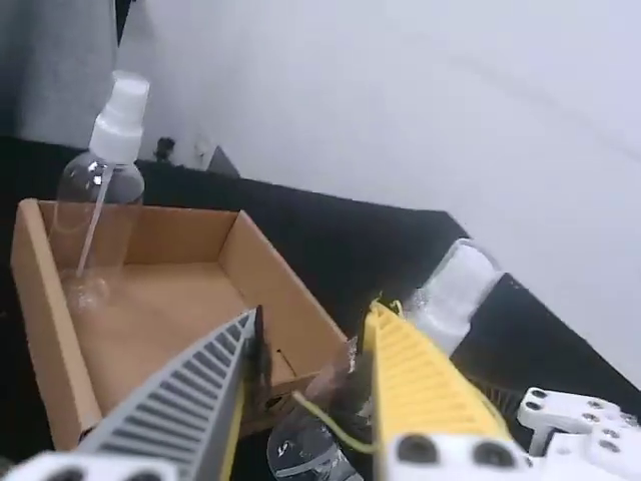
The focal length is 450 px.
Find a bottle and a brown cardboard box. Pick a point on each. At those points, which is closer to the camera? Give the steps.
Bottle: at (101, 187), depth ≈ 24.4 cm
Brown cardboard box: at (201, 266), depth ≈ 36.3 cm
Comparison: 24.4 < 36.3
Closer to the camera: bottle
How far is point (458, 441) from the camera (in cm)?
7.8
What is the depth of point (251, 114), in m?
1.286
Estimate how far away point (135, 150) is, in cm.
24.8
